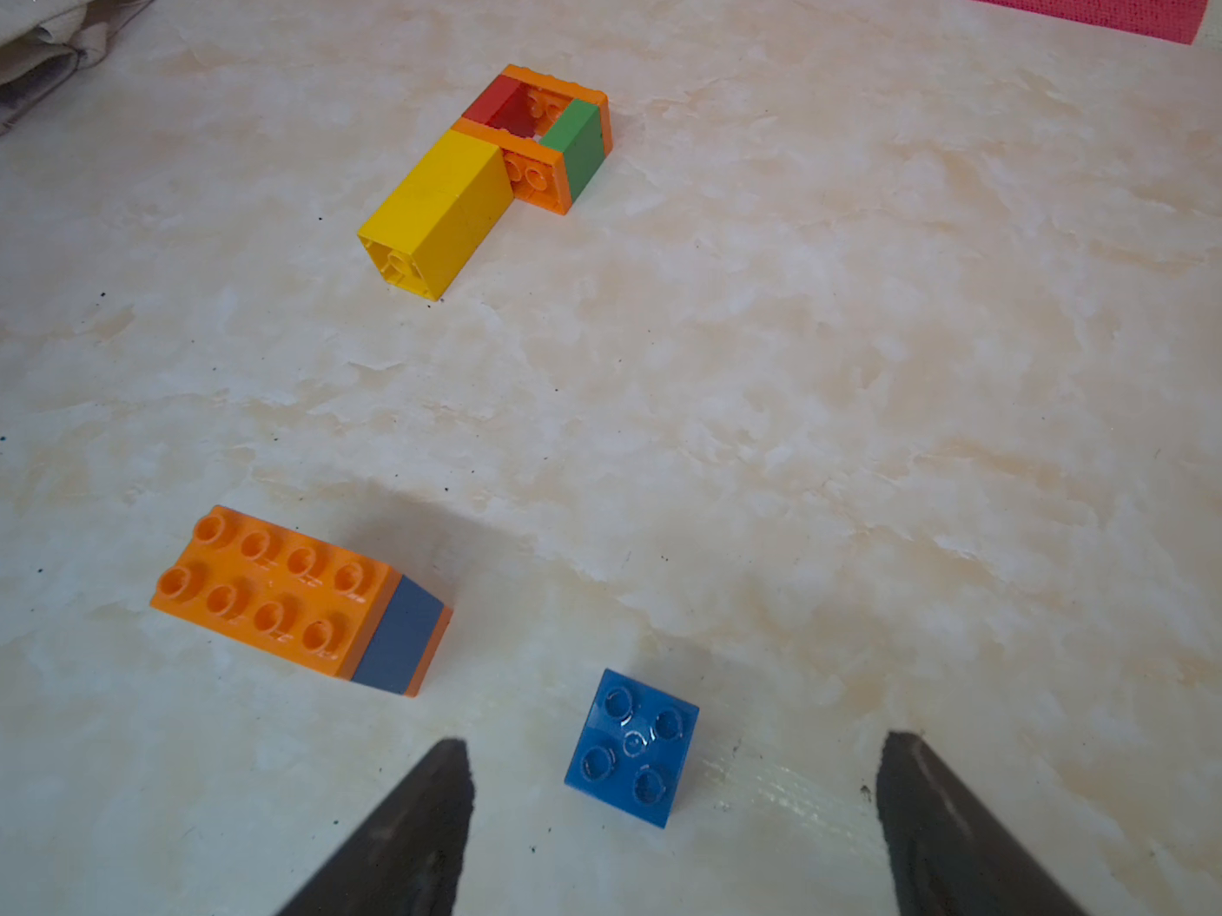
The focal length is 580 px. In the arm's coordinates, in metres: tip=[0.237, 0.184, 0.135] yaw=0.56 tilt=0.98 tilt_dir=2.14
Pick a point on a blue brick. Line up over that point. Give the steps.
Blue brick: at (633, 747)
Where the gripper would land: (675, 785)
Offset right in the image: about -0.012 m
Offset up in the image: about 0.010 m
Image right, in the arm's axes = (cos(yaw), sin(yaw)) = (cos(0.56), sin(0.56)) = (0.847, 0.531)
Image up, in the arm's axes = (-sin(yaw), cos(yaw)) = (-0.531, 0.847)
Move = offset right * image right + offset up * image up = -0.012 * (0.847, 0.531) + 0.010 * (-0.531, 0.847) = (-0.015, 0.002) m
New position = tip + move = (0.237, 0.184) + (-0.015, 0.002) = (0.222, 0.186) m
Distance to move = sqrt((-0.015)^2 + 0.002^2) = 0.015 m
Lined up already (within 0.02 m)? 0.015 < 0.02, so yes
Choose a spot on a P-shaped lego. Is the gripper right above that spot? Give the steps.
P-shaped lego: at (490, 174)
Where the gripper would land: (675, 785)
Offset right in the image: about -0.098 m
Offset up in the image: about 0.260 m
Image right, in the arm's axes = (cos(yaw), sin(yaw)) = (cos(0.56), sin(0.56)) = (0.847, 0.531)
Image up, in the arm's axes = (-sin(yaw), cos(yaw)) = (-0.531, 0.847)
Move = offset right * image right + offset up * image up = -0.098 * (0.847, 0.531) + 0.260 * (-0.531, 0.847) = (-0.221, 0.168) m
New position = tip + move = (0.237, 0.184) + (-0.221, 0.168) = (0.016, 0.352) m
Distance to move = sqrt((-0.221)^2 + 0.168^2) = 0.278 m
Lined up (within 0.02 m)? 0.278 >= 0.02, so no
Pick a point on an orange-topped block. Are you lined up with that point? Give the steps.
Orange-topped block: at (294, 595)
Where the gripper would land: (675, 785)
Offset right in the image: about -0.115 m
Offset up in the image: about 0.046 m
Image right, in the arm's axes = (cos(yaw), sin(yaw)) = (cos(0.56), sin(0.56)) = (0.847, 0.531)
Image up, in the arm's axes = (-sin(yaw), cos(yaw)) = (-0.531, 0.847)
Move = offset right * image right + offset up * image up = -0.115 * (0.847, 0.531) + 0.046 * (-0.531, 0.847) = (-0.122, -0.022) m
New position = tip + move = (0.237, 0.184) + (-0.122, -0.022) = (0.115, 0.162) m
Distance to move = sqrt((-0.122)^2 + (-0.022)^2) = 0.124 m
Lined up (within 0.02 m)? 0.124 >= 0.02, so no
